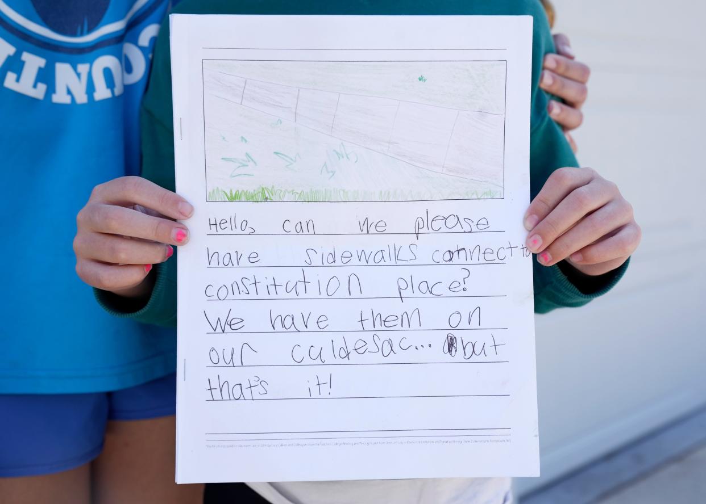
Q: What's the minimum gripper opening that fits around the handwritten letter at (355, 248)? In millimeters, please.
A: 207
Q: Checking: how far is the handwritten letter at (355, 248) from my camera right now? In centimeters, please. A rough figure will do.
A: 45
